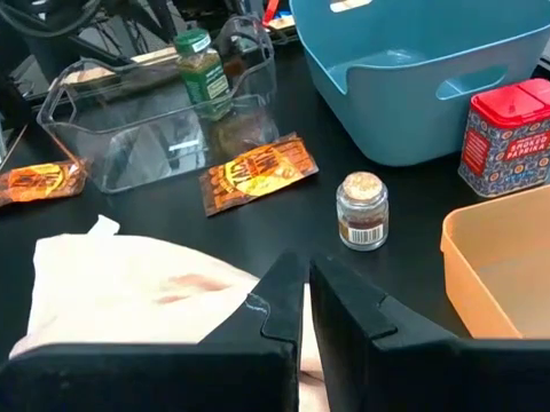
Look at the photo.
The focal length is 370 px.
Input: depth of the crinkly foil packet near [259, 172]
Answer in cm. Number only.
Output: 39.6
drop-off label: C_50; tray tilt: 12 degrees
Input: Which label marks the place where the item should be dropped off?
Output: The drop-off label is C_50.
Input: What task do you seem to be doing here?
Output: Sorting food items into bins
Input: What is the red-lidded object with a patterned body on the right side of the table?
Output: It is a tin of smoked paprika.
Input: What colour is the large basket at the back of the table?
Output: Blue
